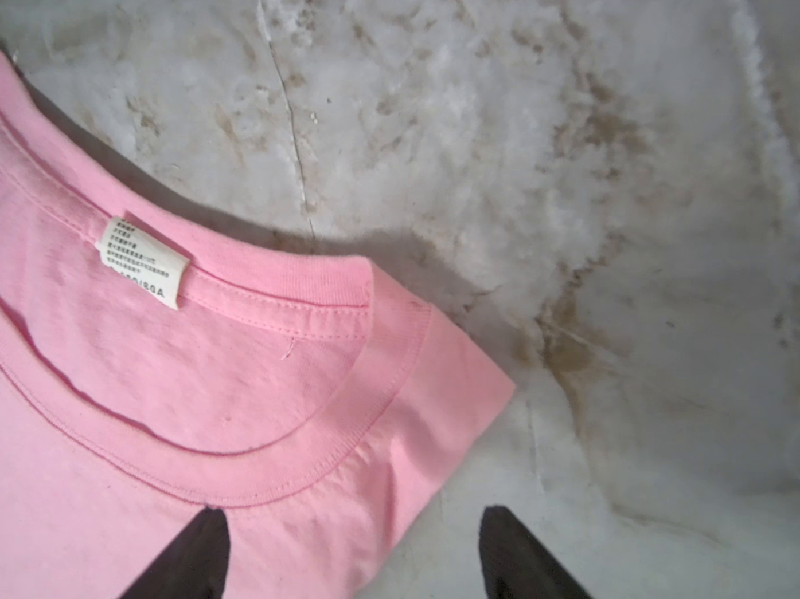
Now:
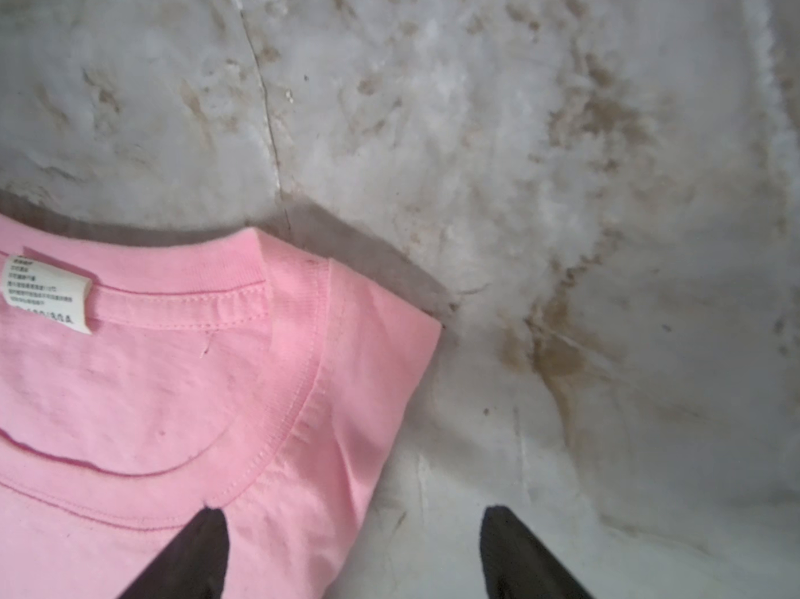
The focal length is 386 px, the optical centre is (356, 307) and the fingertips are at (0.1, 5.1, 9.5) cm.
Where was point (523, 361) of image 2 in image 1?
[534, 357]
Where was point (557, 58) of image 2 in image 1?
[560, 77]
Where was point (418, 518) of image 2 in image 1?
[437, 509]
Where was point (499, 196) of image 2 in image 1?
[509, 203]
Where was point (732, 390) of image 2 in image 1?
[735, 383]
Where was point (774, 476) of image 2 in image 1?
[779, 465]
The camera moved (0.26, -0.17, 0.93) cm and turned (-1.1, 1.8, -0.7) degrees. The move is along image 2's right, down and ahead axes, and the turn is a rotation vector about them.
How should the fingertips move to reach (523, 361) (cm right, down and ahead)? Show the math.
In image 1: (534, 357)
Lens distortion: small
With the camera's turn undone = (534, 357) rotated by (1.1, -1.8, 0.7) degrees = (519, 351)
Parallax in y = 351 - 361 = -10 px
Pixels from centre = 351 - 307 = 44 px
Depth = (focal length * move down - pixels from centre * move ahead) / parallax = (386 * (-0.17) - 44 * 0.93) / (-10) = (-65.62 - 40.92) / (-10) = -106.54 / (-10) = 10.7 cm
Right of the camera = (x - centre x) * depth / focal length = (523 - 356) * 10.7 / 386 = 4.6 cm
Down from the camera = (y - centre y) * depth / focal length = (361 - 307) * 10.7 / 386 = 1.5 cm
From the fingertips = (right, down, depth) - fingertips = (4.6, 1.5, 10.7) - (0.1, 5.1, 9.5) = (4.5, -3.6, 1.2) cm
Would closing now pinch that exact spot? no
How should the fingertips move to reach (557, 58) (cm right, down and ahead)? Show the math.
In image 1: (560, 77)
Lens distortion: small
With the camera's turn undone = (560, 77) rotated by (1.1, -1.8, 0.7) degrees = (550, 73)
Parallax in y = 73 - 58 = 15 px
Pixels from centre = 73 - 307 = -234 px
Depth = (focal length * move down - pixels from centre * move ahead) / parallax = (386 * (-0.17) - (-234) * 0.93) / 15 = (-65.62 - (-217.62)) / 15 = 152 / 15 = 10.1 cm
Right of the camera: about 5.3 cm
Down from the camera: about -6.1 cm
From the fingertips = (right, down, depth) - fingertips = (5.3, -6.1, 10.1) - (0.1, 5.1, 9.5) = (5.2, -11.2, 0.6) cm
Would closing now pinch that exact spot? no
